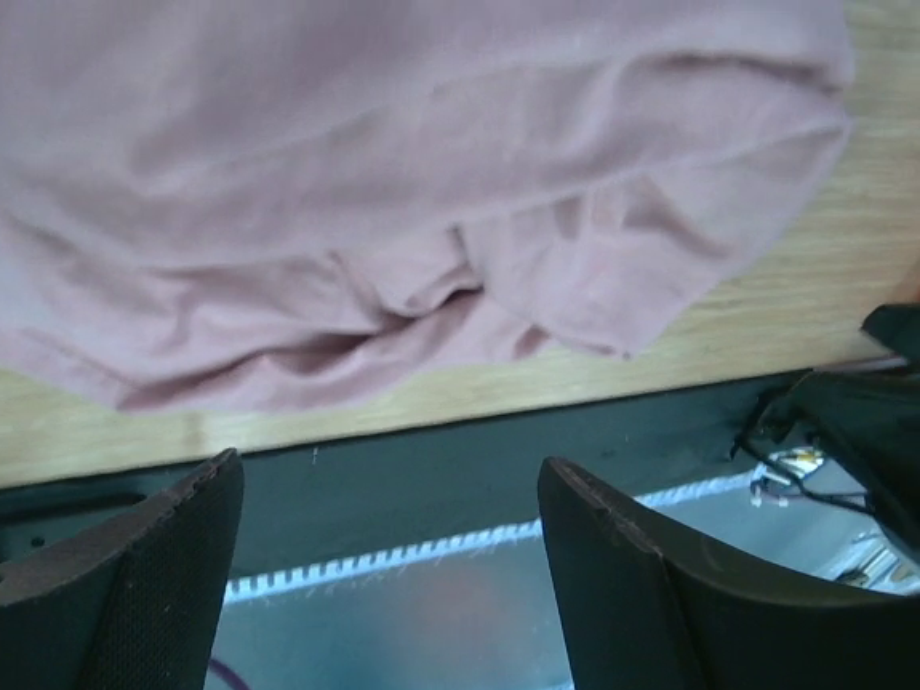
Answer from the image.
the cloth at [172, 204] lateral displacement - Left by 7.1 cm.
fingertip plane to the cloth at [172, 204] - 9.1 cm.
